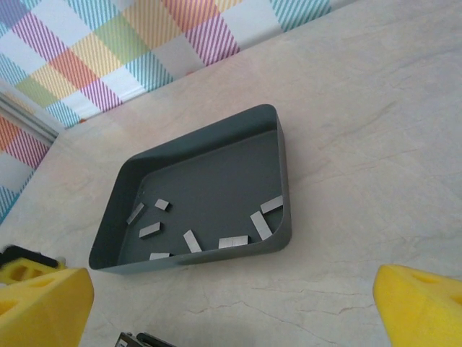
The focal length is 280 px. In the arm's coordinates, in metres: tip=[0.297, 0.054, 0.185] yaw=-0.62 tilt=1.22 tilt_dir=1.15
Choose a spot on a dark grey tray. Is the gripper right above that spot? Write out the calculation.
Dark grey tray: at (210, 134)
Going straight down, the gripper lands: below the picture
Error right in the picture ≈ -0.107 m
Error up in the picture ≈ 0.269 m
Picture right, in the arm's axes = (cos(yaw), sin(yaw)) = (cos(-0.62), sin(-0.62)) = (0.814, -0.581)
Picture up, in the arm's axes = (-sin(yaw), cos(yaw)) = (0.581, 0.814)
Move = error right × picture right + error up × picture up = -0.107 × (0.814, -0.581) + 0.269 × (0.581, 0.814) = (0.069, 0.281) m
Goal = tip + move = (0.297, 0.054) + (0.069, 0.281) = (0.366, 0.335) m
Distance to move = √(0.069² + 0.281²) = 0.289 m
Lined up (within 0.02 m)? 0.289 ≥ 0.02, so no
